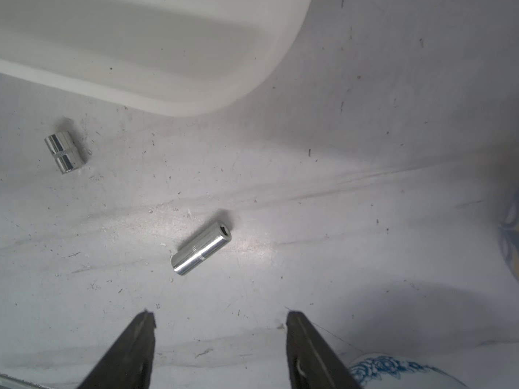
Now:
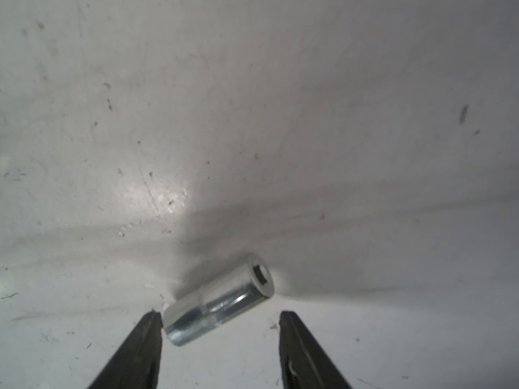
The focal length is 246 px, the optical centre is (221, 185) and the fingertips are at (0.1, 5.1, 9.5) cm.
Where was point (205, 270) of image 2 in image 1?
[196, 232]
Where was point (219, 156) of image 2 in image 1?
[204, 169]
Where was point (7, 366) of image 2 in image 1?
[58, 312]
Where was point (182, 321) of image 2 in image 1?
[182, 261]
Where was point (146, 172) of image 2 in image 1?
[167, 176]
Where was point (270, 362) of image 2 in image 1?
[234, 297]
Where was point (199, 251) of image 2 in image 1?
[192, 220]
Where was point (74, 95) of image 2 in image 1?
[136, 138]
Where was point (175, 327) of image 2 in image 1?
[178, 265]
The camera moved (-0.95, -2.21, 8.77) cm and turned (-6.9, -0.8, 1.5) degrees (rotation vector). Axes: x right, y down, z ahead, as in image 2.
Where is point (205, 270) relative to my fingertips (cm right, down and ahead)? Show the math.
Same point in image 1: (196, 232)
Lens distortion: small
Without the rotation = (196, 232) rotated by (6.9, 0.8, -1.5) degrees = (201, 202)
Disparity in y = 202 - 270 = -68 px
Pixels from centre = 202 - 185 = 17 px
Depth = (focal length · move down - pixels from centre · move ahead) / disparity = (246 · (-2.21) - 17 · 8.77) / (-68) = (-543.66 - 149.09) / (-68) = -692.75 / (-68) = 10.2 cm
Right of the camera ≈ -0.6 cm
Down from the camera ≈ 3.3 cm
From the fingertips = (right, down, depth) - fingertips = (-0.6, 3.3, 10.2) - (0.1, 5.1, 9.5) = (-0.7, -1.8, 0.7) cm
If I closed now, would that point be between the fingertips? maybe
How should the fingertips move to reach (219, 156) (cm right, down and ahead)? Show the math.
Same point in image 1: (204, 169)
Lens distortion: small
Without the rotation = (204, 169) rotated by (6.9, 0.8, -1.5) degrees = (206, 139)
Disparity in y = 139 - 156 = -17 px
Pixels from centre = 139 - 185 = -46 px
Depth = (focal length · move down - pixels from centre · move ahead) / disparity = (246 · (-2.21) - (-46) · 8.77) / (-17) = (-543.66 - (-403.42)) / (-17) = -140.24 / (-17) = 8.2 cm
Right of the camera = (x - centre x) · depth / focal length = (219 - 221) · 8.2 / 246 = -0.1 cm
Down from the camera = (y - centre y) · depth / focal length = (156 - 185) · 8.2 / 246 = -1.0 cm
From the fingertips = (right, down, depth) - fingertips = (-0.1, -1.0, 8.2) - (0.1, 5.1, 9.5) = (-0.2, -6.1, -1.3) cm
If I closed now, would that point be between the fingertips? no
